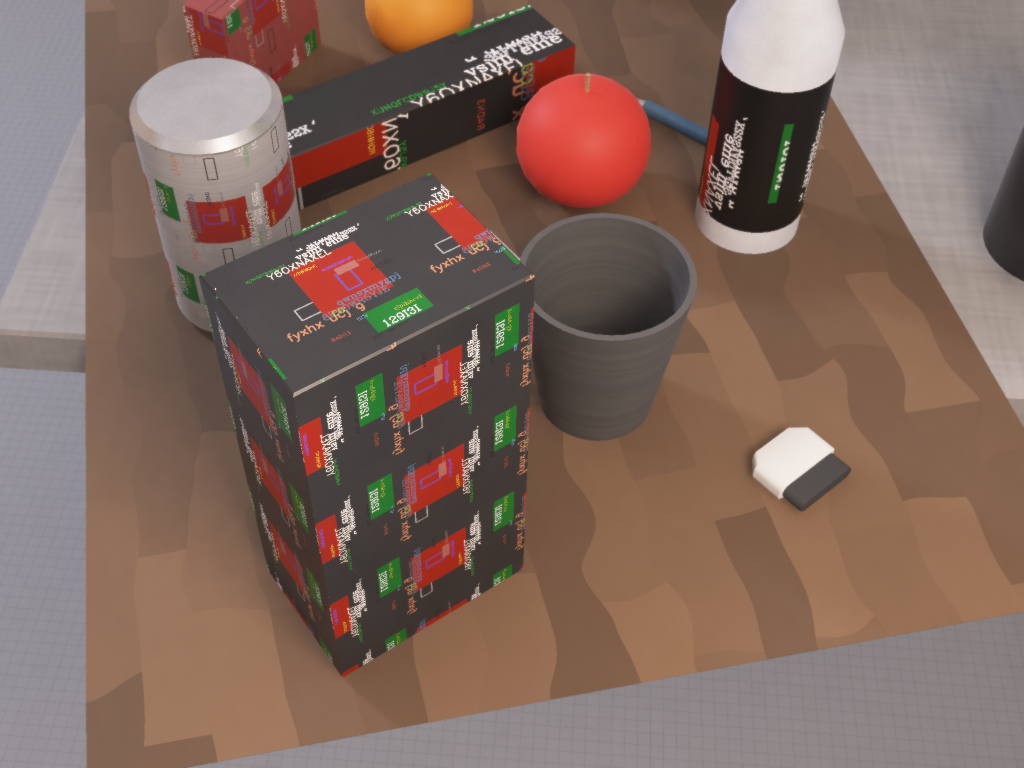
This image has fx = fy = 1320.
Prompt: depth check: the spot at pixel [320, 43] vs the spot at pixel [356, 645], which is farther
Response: the spot at pixel [320, 43]

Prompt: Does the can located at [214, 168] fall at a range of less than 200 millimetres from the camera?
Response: nope

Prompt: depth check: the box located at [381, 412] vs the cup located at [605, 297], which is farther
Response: the cup

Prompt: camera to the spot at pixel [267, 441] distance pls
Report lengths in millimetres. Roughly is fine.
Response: approximately 449 millimetres

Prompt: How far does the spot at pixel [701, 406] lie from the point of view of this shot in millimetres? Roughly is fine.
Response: approximately 623 millimetres

